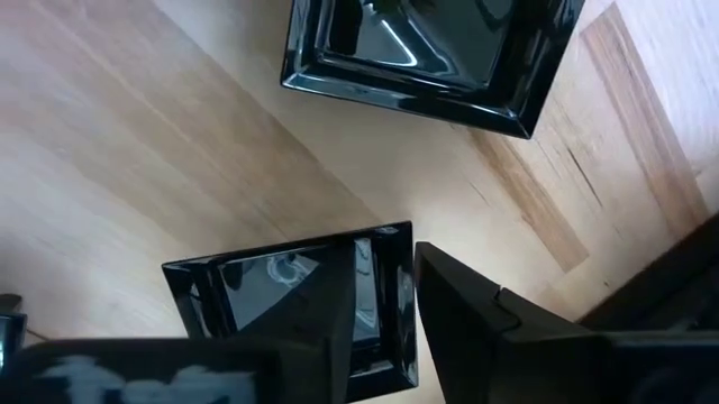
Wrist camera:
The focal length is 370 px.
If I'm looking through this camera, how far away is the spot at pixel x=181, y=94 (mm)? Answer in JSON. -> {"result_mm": 89}
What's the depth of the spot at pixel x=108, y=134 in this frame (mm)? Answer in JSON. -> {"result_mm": 90}
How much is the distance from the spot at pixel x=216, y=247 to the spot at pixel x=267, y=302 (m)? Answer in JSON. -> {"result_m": 0.023}
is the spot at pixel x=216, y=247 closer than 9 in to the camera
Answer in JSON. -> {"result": true}
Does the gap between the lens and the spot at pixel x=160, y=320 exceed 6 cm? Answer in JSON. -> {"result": true}
